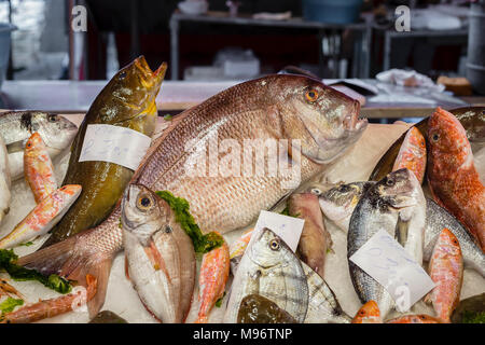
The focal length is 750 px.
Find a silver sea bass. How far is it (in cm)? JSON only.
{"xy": [391, 218], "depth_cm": 125.4}
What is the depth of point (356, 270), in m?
1.23
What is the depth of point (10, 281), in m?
1.23
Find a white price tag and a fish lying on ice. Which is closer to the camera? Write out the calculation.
White price tag: pixel (393, 270), depth ≈ 120.9 cm
Fish lying on ice: pixel (222, 192), depth ≈ 134.1 cm
Compare the depths: 120.9 < 134.1
Answer: white price tag
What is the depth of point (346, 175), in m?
1.49
